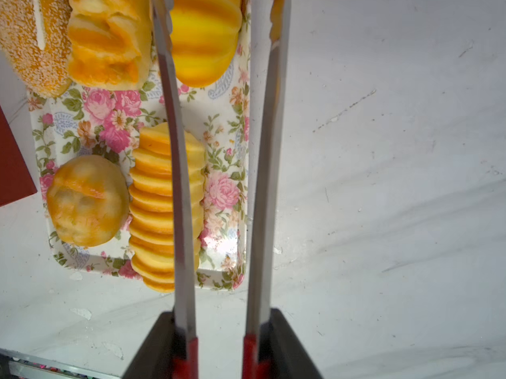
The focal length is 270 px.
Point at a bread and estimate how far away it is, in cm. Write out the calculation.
Pixel: (87, 203)
Edge pixels: (78, 157), (99, 245)
Apparent size = √((99 − 78)² + (245 − 157)²) = 90 px
Actual size ≈ 7.8 cm
Distance = focal length × actual size / apparent size = 270 × 7.8 / 90 = 23.4 cm
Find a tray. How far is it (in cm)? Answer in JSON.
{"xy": [105, 111], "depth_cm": 26.1}
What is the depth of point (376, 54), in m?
0.207
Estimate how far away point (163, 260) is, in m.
0.234
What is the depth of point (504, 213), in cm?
21.1
